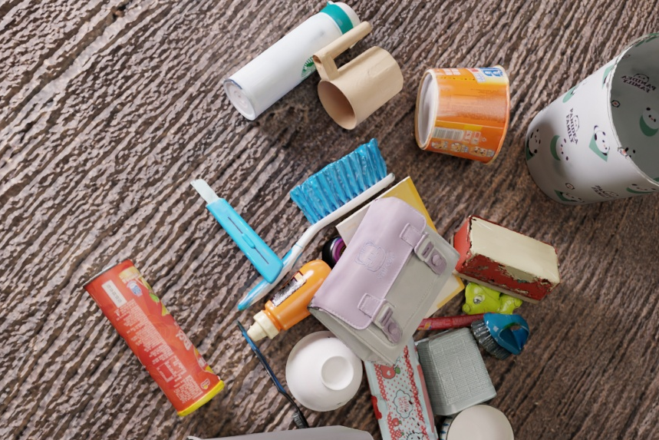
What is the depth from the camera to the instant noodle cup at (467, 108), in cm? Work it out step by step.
Opposite edges: (462, 67), (462, 158)
True span parallel to the image plane ≈ 13.9 cm
Span in pixels = 158 - 67 = 91 px
Focal length ≈ 700 px
Depth = focal length * true span / span in pixels = 700 * 13.9 / 91 = 106.9 cm
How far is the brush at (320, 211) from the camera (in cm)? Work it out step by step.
Opposite edges: (238, 304), (387, 170)
True span parallel to the image plane ≈ 29.3 cm
Span in pixels = sqrt((387 - 238)^2 + (304 - 170)^2) = 200 px
Depth = focal length * true span / span in pixels = 700 * 29.3 / 200 = 102.5 cm
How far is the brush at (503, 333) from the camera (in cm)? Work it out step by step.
Opposite edges: (470, 329), (529, 329)
True span parallel to the image plane ≈ 9.0 cm
Span in pixels = 529 - 470 = 59 px
Depth = focal length * true span / span in pixels = 700 * 9.0 / 59 = 106.8 cm
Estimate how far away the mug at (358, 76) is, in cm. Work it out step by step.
Opposite edges: (322, 105), (391, 55)
True span parallel to the image plane ≈ 12.7 cm
Span in pixels = sqrt((391 - 322)^2 + (105 - 55)^2) = 85 px
Depth = focal length * true span / span in pixels = 700 * 12.7 / 85 = 104.6 cm
